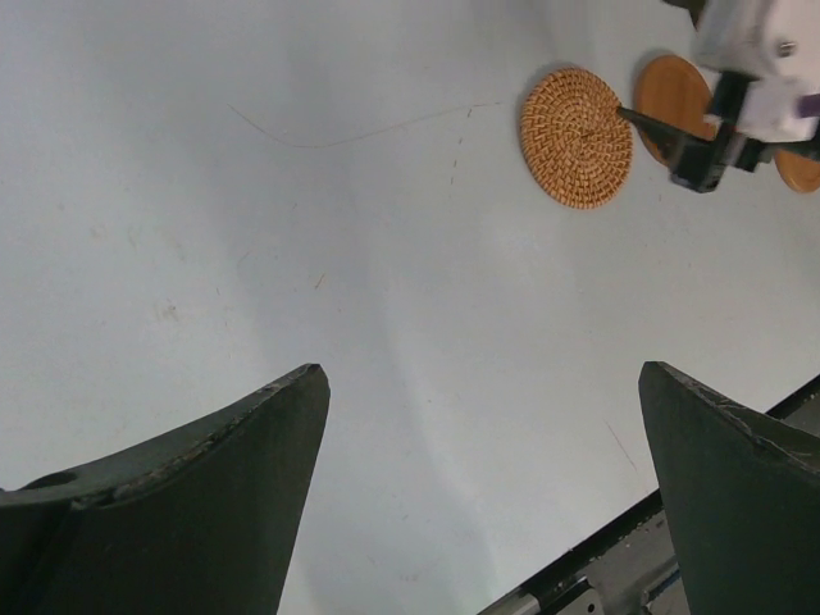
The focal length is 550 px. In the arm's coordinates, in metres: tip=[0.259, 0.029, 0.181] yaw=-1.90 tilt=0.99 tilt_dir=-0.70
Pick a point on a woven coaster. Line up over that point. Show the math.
Woven coaster: pixel (575, 133)
Spot straight below the gripper: (328, 351)
Gap right in the picture ~ 0.169 m
Gap up in the picture ~ 0.148 m
Picture right, in the arm's axes = (cos(yaw), sin(yaw)) = (cos(-1.90), sin(-1.90)) = (-0.323, -0.946)
Picture up, in the arm's axes = (-sin(yaw), cos(yaw)) = (0.946, -0.323)
Move = gap right * picture right + gap up * picture up = 0.169 * (-0.323, -0.946) + 0.148 * (0.946, -0.323) = (0.085, -0.208) m
Target = tip + move = (0.259, 0.029) + (0.085, -0.208) = (0.344, -0.179) m
Distance to move = sqrt(0.085**2 + (-0.208)**2) = 0.225 m
Lined up before moving (within 0.02 m)? 0.225 >= 0.02, so no
